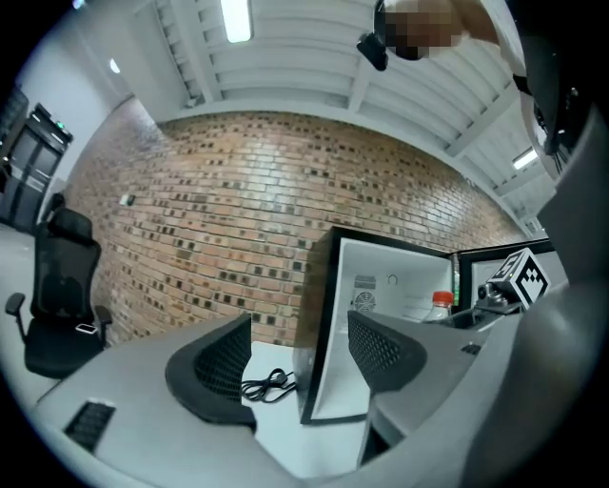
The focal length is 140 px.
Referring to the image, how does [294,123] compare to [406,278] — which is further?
[294,123]

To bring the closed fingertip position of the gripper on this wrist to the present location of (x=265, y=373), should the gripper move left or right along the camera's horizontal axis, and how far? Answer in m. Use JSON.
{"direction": "left", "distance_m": 0.139}

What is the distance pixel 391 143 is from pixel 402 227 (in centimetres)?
88.0

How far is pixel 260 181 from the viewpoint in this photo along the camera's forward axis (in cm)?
86.4

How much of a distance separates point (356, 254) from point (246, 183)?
0.81 m

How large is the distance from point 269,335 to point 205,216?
2.587ft

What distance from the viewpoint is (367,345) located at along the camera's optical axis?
0.07 m

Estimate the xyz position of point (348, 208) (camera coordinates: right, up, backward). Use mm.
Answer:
(290, 212, -865)

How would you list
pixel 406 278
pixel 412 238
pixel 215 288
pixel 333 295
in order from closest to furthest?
1. pixel 333 295
2. pixel 406 278
3. pixel 215 288
4. pixel 412 238

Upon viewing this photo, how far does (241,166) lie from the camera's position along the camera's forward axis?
0.88m

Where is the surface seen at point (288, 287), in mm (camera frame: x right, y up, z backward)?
(-72, -239, -736)

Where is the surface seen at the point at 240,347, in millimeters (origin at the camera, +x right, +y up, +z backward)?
(-38, -65, -73)

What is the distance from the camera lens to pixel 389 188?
36.98 inches

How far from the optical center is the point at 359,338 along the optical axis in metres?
0.08

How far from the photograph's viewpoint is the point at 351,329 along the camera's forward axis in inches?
3.54

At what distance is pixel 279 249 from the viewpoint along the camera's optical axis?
778 mm

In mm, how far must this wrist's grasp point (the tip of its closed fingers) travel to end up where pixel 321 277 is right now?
207

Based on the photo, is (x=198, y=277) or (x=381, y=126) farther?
(x=381, y=126)

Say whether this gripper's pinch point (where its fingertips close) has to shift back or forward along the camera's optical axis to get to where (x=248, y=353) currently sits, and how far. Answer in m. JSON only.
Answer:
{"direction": "back", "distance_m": 0.027}

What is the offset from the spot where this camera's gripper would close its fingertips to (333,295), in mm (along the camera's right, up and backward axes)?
(52, -51, -156)

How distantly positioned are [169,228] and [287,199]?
0.81 m

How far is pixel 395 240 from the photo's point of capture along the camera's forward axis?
0.31 meters

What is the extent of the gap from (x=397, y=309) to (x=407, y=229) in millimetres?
644

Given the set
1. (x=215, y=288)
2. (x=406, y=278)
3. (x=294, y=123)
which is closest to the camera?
(x=406, y=278)

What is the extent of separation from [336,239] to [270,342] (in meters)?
0.69

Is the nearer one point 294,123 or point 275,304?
point 275,304

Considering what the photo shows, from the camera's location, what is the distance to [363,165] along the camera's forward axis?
96.7cm
